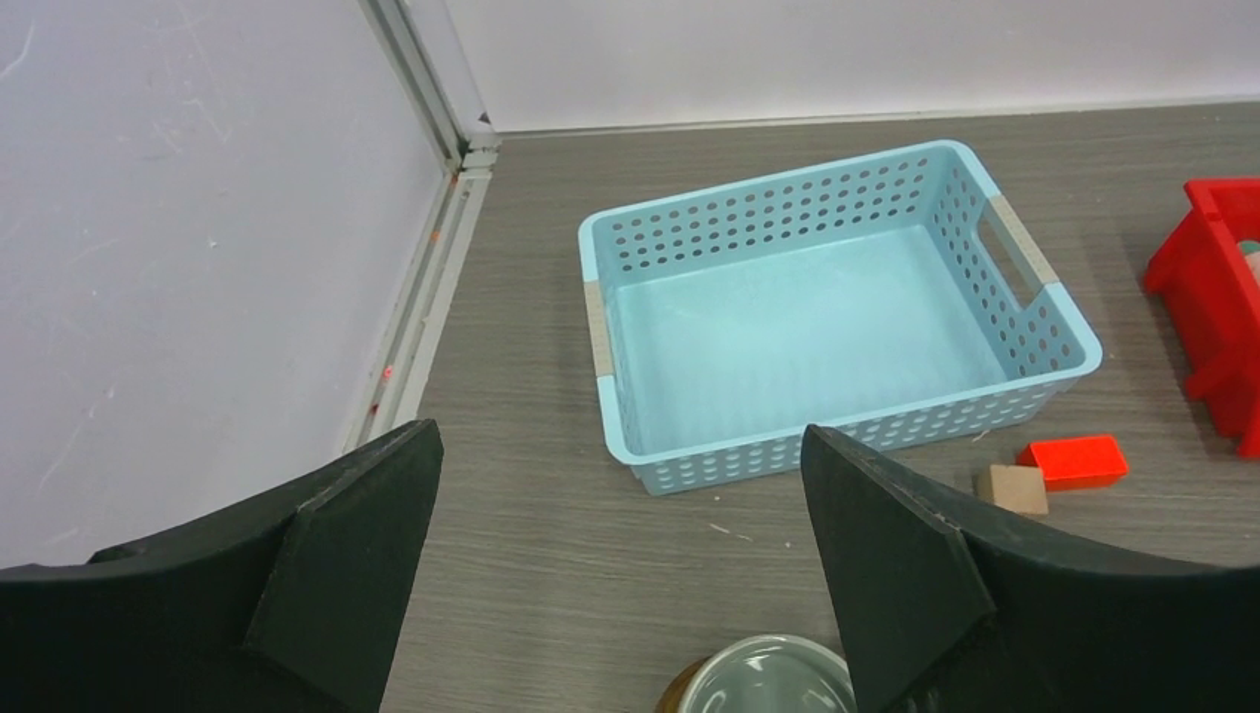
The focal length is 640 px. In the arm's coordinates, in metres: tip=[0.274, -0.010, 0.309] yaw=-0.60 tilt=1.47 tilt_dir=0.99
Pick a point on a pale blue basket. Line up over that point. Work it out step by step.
Pale blue basket: at (803, 300)
Where the gripper would land: (694, 655)
Gap right in the picture ≈ 0.102 m
Gap up in the picture ≈ 0.258 m
Picture right, in the arm's axes = (cos(yaw), sin(yaw)) = (cos(-0.60), sin(-0.60)) = (0.825, -0.565)
Picture up, in the arm's axes = (-sin(yaw), cos(yaw)) = (0.565, 0.825)
Move = gap right × picture right + gap up × picture up = 0.102 × (0.825, -0.565) + 0.258 × (0.565, 0.825) = (0.230, 0.155) m
New position = tip + move = (0.274, -0.010) + (0.230, 0.155) = (0.504, 0.145) m
Length of the move = √(0.230² + 0.155²) = 0.277 m
Lined up to begin with (within 0.02 m)? 0.277 ≥ 0.02, so no
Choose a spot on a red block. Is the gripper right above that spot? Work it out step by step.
Red block: at (1077, 461)
Where the gripper would land: (694, 655)
Gap right in the picture ≈ 0.245 m
Gap up in the picture ≈ 0.099 m
Picture right, in the arm's axes = (cos(yaw), sin(yaw)) = (cos(-0.60), sin(-0.60)) = (0.825, -0.565)
Picture up, in the arm's axes = (-sin(yaw), cos(yaw)) = (0.565, 0.825)
Move = gap right × picture right + gap up × picture up = 0.245 × (0.825, -0.565) + 0.099 × (0.565, 0.825) = (0.258, -0.057) m
New position = tip + move = (0.274, -0.010) + (0.258, -0.057) = (0.532, -0.067) m
Length of the move = √(0.258² + (-0.057)²) = 0.264 m
Lined up (within 0.02 m)? 0.264 ≥ 0.02, so no
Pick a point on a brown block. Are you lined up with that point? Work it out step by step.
Brown block: at (1008, 483)
Where the gripper would land: (694, 655)
Gap right in the picture ≈ 0.200 m
Gap up in the picture ≈ 0.086 m
Picture right, in the arm's axes = (cos(yaw), sin(yaw)) = (cos(-0.60), sin(-0.60)) = (0.825, -0.565)
Picture up, in the arm's axes = (-sin(yaw), cos(yaw)) = (0.565, 0.825)
Move = gap right × picture right + gap up × picture up = 0.200 × (0.825, -0.565) + 0.086 × (0.565, 0.825) = (0.214, -0.042) m
New position = tip + move = (0.274, -0.010) + (0.214, -0.042) = (0.488, -0.052) m
Length of the move = √(0.214² + (-0.042)²) = 0.218 m
Lined up (within 0.02 m)? 0.218 ≥ 0.02, so no
